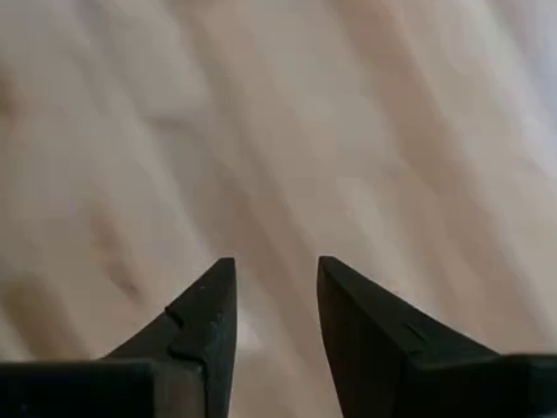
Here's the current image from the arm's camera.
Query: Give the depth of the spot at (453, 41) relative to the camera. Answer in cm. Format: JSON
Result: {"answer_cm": 26.9}
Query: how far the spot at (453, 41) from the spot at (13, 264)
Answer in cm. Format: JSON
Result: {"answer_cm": 29.6}
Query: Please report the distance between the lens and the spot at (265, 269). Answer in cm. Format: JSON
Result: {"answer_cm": 25.3}
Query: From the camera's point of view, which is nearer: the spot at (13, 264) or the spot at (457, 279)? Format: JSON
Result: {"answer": "spot at (13, 264)"}
